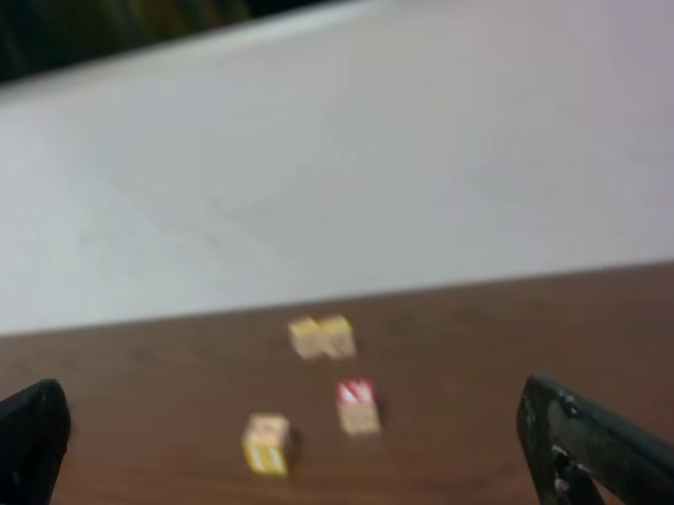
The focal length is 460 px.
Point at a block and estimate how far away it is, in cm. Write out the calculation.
Location: (267, 434)
Opposite edges: (266, 414), (266, 474)
Size in pixels = 474 - 414 = 60 px
Real size ~ 4.7 cm
Depth = focal length * real size / size in pixels = 460 * 4.7 / 60 = 36.0 cm
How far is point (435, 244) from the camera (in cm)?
59.2
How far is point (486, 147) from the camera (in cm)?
54.2
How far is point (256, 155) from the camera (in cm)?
59.1
